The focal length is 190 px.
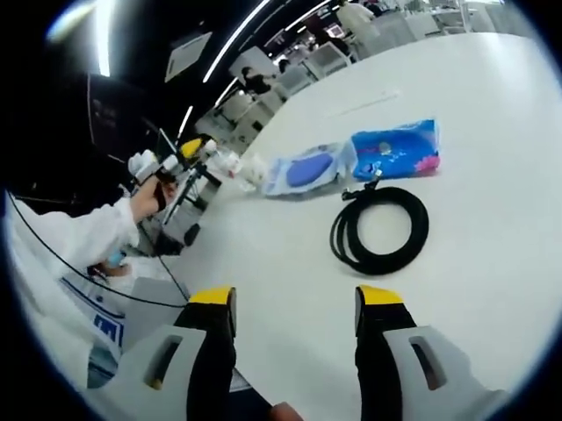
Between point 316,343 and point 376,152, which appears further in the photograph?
point 376,152

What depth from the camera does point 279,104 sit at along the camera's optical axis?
3429mm

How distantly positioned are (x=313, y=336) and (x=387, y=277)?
0.10 metres

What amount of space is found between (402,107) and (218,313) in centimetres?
40.3

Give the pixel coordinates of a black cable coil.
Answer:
[380, 231]

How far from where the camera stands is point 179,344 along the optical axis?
4.8 centimetres

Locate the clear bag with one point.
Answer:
(304, 169)

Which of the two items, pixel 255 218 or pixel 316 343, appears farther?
pixel 255 218

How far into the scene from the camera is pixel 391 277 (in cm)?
14.8

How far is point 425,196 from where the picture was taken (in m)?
0.17

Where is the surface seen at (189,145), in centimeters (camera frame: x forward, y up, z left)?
(34.8, 13.2, 22.2)

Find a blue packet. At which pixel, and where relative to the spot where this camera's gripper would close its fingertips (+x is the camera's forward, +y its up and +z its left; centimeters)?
[395, 149], offset (9.4, 13.4, -13.5)

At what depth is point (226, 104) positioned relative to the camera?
418.4 centimetres

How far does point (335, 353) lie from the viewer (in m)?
0.13

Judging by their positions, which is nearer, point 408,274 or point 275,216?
point 408,274

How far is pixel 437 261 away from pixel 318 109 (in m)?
0.58

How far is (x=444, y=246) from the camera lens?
0.12 meters

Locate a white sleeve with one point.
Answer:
(80, 237)

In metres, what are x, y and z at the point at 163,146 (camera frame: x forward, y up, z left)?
(0.665, 0.265, 0.573)

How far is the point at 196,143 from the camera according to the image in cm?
35.7

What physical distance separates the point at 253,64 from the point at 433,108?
5.10m
